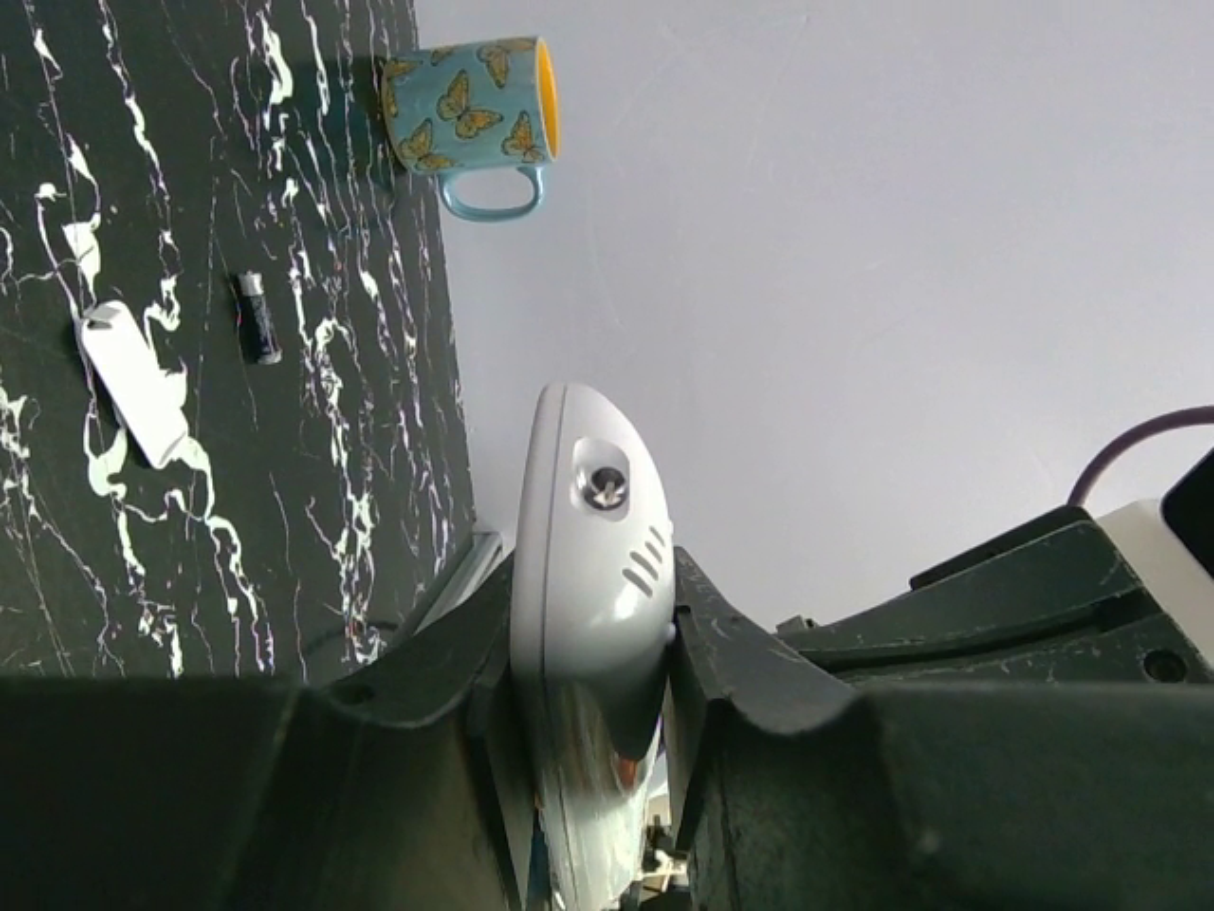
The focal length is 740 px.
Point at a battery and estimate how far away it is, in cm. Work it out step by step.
Pixel: (262, 340)
Endpoints: (245, 274), (270, 364)
Apparent span = √((270 - 245)² + (364 - 274)²) = 93 px
Actual span ≈ 4.2 cm
Depth = focal length · actual span / apparent span = 740 · 4.2 / 93 = 33.4 cm
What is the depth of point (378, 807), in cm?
4.9
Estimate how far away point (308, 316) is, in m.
0.405
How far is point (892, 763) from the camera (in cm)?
3.7
